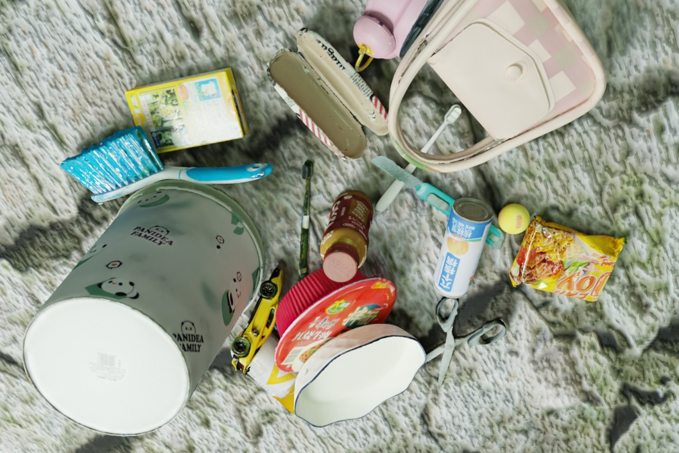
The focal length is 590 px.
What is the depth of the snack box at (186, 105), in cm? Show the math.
Edges: (134, 123), (240, 101)
Actual size parallel to the image plane ≈ 14.0 cm
Size in pixels = √((240 - 134)² + (123 - 101)²) = 108 px
Depth = focal length × actual size / size in pixels = 590 × 14.0 / 108 = 76.5 cm
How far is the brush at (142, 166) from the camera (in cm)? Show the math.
Edges: (90, 190), (271, 164)
Actual size parallel to the image plane ≈ 22.9 cm
Size in pixels = √((271 - 90)² + (190 - 164)²) = 183 px
Depth = focal length × actual size / size in pixels = 590 × 22.9 / 183 = 73.8 cm
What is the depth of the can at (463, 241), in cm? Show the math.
Edges: (477, 199), (449, 298)
Actual size parallel to the image plane ≈ 13.7 cm
Size in pixels = √((477 - 449)² + (298 - 199)²) = 103 px
Depth = focal length × actual size / size in pixels = 590 × 13.7 / 103 = 78.5 cm
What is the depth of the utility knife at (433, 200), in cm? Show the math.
Edges: (376, 157), (502, 242)
Actual size parallel to the image plane ≈ 20.2 cm
Size in pixels = √((502 - 376)² + (242 - 157)²) = 152 px
Depth = focal length × actual size / size in pixels = 590 × 20.2 / 152 = 78.4 cm
